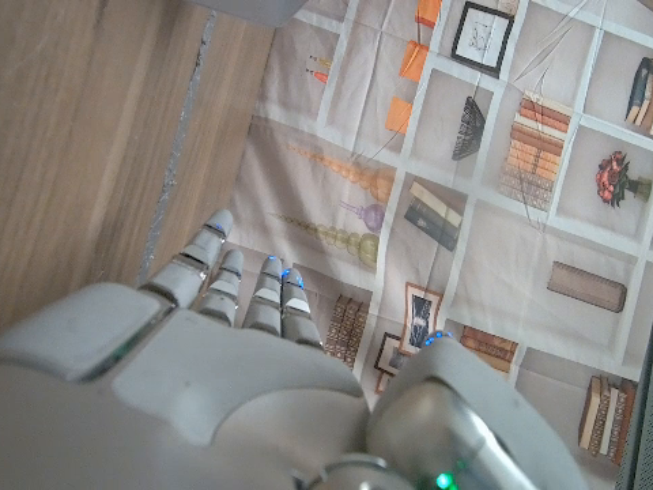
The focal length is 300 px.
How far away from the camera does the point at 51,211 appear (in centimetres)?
13.8

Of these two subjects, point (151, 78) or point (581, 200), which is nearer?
point (151, 78)

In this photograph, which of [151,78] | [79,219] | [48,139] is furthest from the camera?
[151,78]

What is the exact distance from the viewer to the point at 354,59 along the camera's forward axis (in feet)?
1.80

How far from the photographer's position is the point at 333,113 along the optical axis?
537mm

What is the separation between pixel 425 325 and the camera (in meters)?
0.55

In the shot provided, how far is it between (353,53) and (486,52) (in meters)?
0.24

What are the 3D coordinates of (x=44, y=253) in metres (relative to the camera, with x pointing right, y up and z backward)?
(-0.139, -0.004, -0.139)

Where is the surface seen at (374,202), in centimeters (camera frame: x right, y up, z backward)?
(8.2, 6.8, -54.4)

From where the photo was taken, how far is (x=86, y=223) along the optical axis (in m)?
0.16

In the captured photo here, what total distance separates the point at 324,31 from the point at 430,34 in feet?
0.62

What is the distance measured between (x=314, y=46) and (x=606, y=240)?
0.62 meters

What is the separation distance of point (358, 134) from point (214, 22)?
0.31 m

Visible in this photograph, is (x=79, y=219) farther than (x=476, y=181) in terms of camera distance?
No

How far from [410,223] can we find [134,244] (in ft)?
1.45

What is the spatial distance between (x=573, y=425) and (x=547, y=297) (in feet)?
0.73

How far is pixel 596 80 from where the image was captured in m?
0.61

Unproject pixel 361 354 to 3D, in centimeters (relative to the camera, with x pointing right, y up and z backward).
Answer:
(5.9, -17.8, -53.3)

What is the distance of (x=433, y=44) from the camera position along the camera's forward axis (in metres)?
0.57

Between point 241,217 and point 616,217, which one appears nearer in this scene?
point 241,217

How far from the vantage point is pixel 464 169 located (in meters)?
0.57

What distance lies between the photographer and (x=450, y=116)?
0.57 meters

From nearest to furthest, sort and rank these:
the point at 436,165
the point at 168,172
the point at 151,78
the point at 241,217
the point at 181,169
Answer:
the point at 151,78 → the point at 168,172 → the point at 181,169 → the point at 241,217 → the point at 436,165
